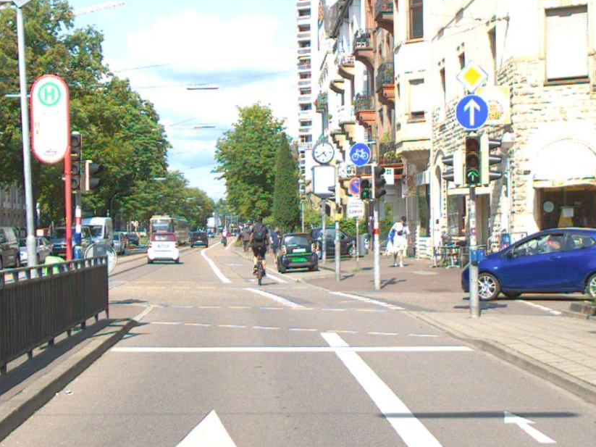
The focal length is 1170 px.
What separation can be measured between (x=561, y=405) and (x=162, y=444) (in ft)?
12.9

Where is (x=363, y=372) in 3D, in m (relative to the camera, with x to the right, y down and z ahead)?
(0.70, 1.53, 12.60)

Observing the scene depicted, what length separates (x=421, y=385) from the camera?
11.6m

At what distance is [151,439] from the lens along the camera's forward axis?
27.9 feet

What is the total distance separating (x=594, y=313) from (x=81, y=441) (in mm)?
12883

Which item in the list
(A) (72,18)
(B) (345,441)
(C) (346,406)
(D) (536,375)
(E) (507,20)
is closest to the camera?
(B) (345,441)

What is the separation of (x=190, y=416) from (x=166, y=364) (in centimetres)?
377

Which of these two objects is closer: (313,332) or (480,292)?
(313,332)

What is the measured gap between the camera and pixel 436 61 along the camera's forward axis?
46.7 meters

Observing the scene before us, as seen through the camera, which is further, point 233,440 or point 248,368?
point 248,368

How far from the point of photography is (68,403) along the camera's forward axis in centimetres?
1014

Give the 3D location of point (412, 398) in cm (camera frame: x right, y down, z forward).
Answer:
(105, 154, 1083)

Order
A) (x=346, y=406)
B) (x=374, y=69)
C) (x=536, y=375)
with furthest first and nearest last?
(x=374, y=69) → (x=536, y=375) → (x=346, y=406)

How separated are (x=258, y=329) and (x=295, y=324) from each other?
3.31 feet

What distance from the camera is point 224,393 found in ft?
35.6

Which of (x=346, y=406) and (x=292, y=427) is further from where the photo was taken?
(x=346, y=406)

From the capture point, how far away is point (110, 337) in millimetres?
15441

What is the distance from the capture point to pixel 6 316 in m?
11.1

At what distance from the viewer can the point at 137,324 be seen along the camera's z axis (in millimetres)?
18777

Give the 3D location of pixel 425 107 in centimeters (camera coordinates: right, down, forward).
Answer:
(516, -446, 4754)

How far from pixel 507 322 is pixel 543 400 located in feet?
27.1

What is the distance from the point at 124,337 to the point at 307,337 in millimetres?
2630

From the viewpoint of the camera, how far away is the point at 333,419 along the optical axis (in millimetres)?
9513
